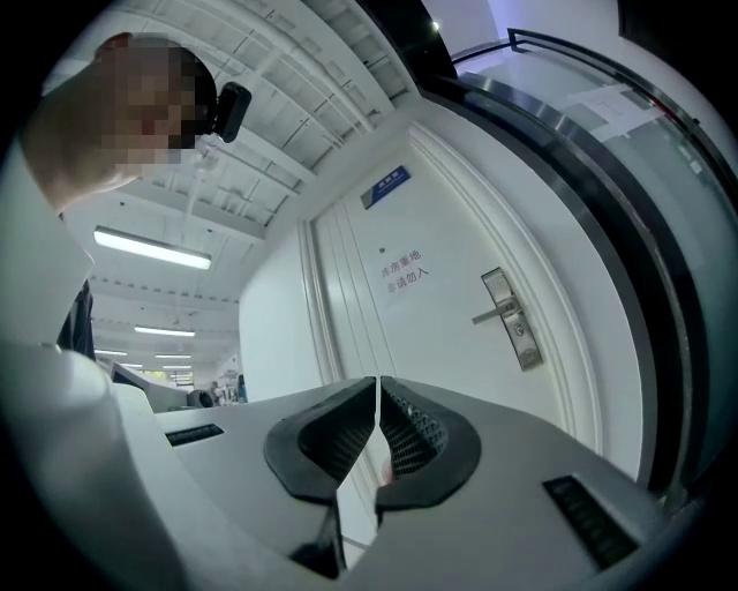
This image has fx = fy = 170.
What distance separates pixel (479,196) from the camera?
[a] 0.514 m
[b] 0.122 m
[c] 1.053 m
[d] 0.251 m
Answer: [a] 0.514 m
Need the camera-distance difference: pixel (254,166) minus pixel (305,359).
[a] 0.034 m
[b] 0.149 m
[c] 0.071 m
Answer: [b] 0.149 m
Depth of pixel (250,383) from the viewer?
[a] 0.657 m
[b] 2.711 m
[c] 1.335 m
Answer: [c] 1.335 m
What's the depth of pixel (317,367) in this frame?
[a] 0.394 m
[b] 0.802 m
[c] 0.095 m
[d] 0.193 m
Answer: [b] 0.802 m
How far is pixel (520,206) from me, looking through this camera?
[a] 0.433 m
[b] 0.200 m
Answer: [a] 0.433 m
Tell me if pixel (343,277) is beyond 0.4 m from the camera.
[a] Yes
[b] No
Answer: [a] Yes
